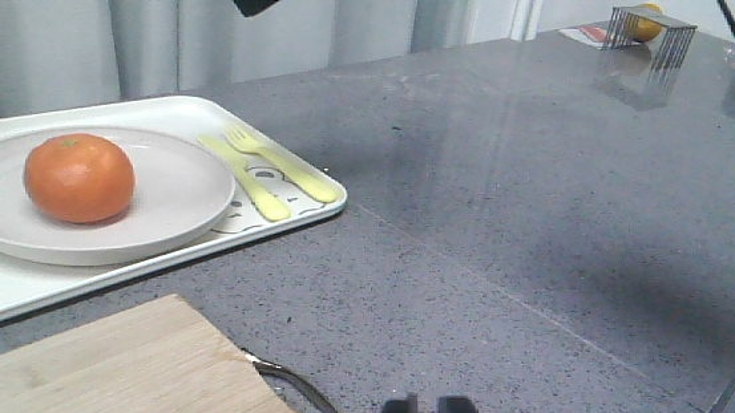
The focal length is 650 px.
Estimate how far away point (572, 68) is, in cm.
109.2
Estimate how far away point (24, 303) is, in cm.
39.7
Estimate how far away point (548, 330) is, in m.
0.482
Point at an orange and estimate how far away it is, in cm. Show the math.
Position in the image: (79, 177)
Edge pixels: (79, 133), (79, 223)
Span in pixels = 223 - 133 = 90 px
True span ~ 6.5 cm
Depth = focal length * true span / span in pixels = 650 * 6.5 / 90 = 46.9 cm
